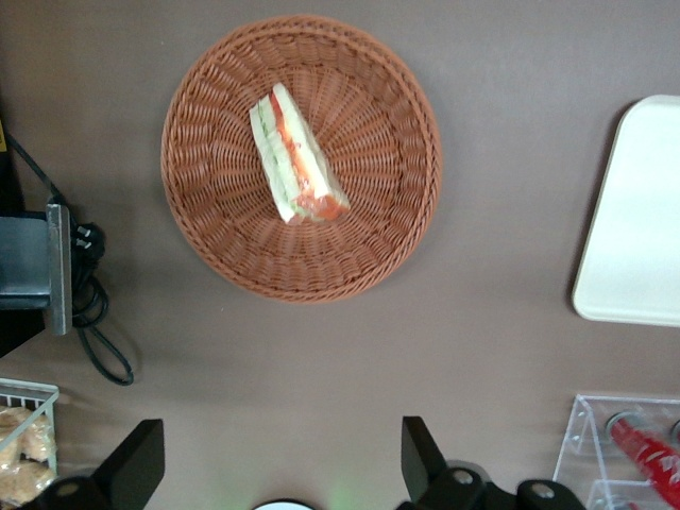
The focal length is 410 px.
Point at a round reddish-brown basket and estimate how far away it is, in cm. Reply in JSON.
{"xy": [213, 228], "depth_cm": 47.6}
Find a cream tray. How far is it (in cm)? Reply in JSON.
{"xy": [638, 213], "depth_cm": 48.7}
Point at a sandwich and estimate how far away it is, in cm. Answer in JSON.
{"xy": [298, 158], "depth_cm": 38.1}
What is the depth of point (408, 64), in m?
0.445
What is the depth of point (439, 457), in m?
0.115
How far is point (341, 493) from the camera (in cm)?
64.0
